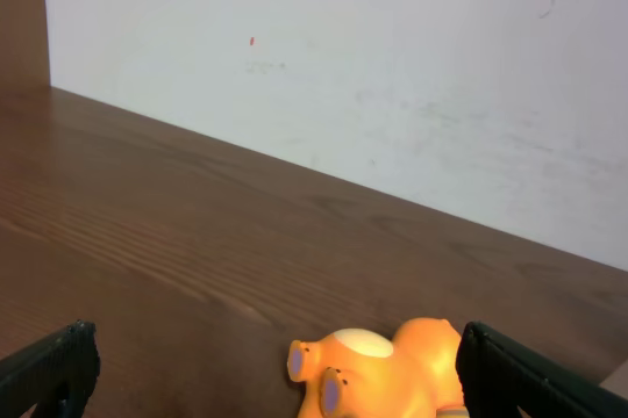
Is the arm lined up on the toy near (371,376), give or take 4.9 centimetres?
No
Distance from the jaw tips to the toy near (371,376) along the approach axis, in cm? A rough figure will do. Spell it out.
Eight centimetres
